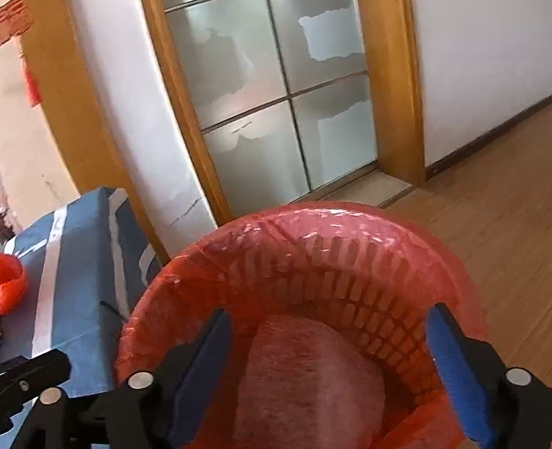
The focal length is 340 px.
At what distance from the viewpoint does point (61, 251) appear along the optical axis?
1.310 ft

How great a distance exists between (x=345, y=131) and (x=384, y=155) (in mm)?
260

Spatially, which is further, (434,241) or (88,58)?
(88,58)

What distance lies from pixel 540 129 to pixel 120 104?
2.484 meters

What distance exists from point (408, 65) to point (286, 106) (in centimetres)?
55.5

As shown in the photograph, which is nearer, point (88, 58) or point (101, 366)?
point (101, 366)

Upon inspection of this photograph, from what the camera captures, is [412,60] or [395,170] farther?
[395,170]

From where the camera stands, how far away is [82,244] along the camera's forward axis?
397 mm

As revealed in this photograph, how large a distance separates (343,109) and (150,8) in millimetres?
1050

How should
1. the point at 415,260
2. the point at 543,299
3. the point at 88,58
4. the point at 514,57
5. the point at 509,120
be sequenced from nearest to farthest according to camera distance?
the point at 415,260, the point at 88,58, the point at 543,299, the point at 514,57, the point at 509,120

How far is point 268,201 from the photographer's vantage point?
5.212ft

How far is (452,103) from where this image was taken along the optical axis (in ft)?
4.827

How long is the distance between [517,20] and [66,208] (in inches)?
95.82

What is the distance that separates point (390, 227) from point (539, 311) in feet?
3.262

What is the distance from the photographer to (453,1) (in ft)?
3.928

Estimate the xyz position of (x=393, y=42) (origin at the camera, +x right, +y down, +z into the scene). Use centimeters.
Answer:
(47.6, -78.7, 124.1)

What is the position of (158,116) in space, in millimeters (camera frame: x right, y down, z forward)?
(-352, -309, 922)

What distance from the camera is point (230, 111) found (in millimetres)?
1315

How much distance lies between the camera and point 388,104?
147.6cm

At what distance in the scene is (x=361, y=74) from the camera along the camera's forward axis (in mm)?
1505

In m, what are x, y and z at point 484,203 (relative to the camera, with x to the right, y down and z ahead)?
(0.958, -0.100, 1.357)

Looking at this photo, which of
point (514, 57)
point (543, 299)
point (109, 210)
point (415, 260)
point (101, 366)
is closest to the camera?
point (101, 366)

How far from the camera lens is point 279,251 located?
35.7cm
